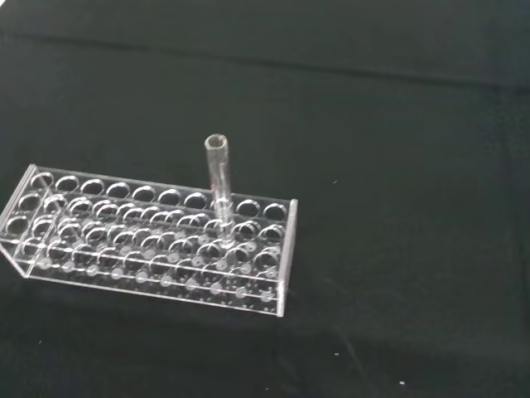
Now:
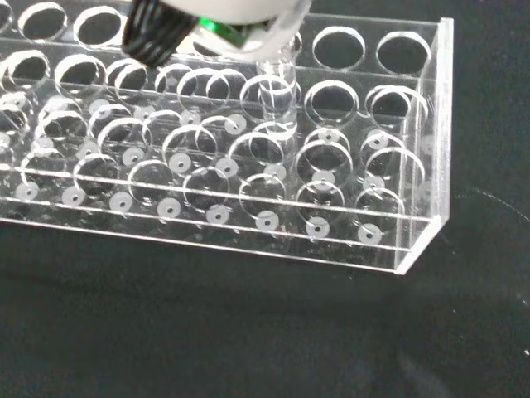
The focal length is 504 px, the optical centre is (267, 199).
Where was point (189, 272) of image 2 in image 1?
[174, 311]
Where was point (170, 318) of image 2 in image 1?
[163, 334]
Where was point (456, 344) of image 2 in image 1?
[302, 349]
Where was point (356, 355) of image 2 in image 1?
[254, 353]
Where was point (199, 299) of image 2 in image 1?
[178, 325]
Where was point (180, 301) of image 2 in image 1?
[169, 325]
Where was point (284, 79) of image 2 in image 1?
[226, 219]
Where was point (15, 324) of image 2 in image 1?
[84, 334]
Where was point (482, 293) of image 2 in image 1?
[317, 326]
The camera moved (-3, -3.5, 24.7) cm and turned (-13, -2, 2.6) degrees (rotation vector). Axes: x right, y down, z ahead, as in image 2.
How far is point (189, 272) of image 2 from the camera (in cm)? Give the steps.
Same point in image 1: (174, 311)
Lens distortion: small
Without the rotation = (174, 311) rotated by (13, 2, -2.6) degrees = (197, 198)
Disparity in y = 198 − 272 = -74 px
Pixels from centre = 198 − 199 = -1 px
Depth = (focal length × move down − pixels from centre × move ahead) ÷ disparity = (504 × (-3.5) − (-1) × 24.7) ÷ (-74) = (-1764 − (-24.7)) ÷ (-74) = -1739.3 ÷ (-74) = 23.5 cm
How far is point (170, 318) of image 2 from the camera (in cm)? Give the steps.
Same point in image 1: (163, 334)
Lens distortion: small
Without the rotation = (163, 334) rotated by (13, 2, -2.6) degrees = (188, 220)
Disparity in y = 220 − 318 = -98 px
Pixels from centre = 220 − 199 = 21 px
Depth = (focal length × move down − pixels from centre × move ahead) ÷ disparity = (504 × (-3.5) − 21 × 24.7) ÷ (-98) = (-1764 − 518.7) ÷ (-98) = -2282.7 ÷ (-98) = 23.3 cm
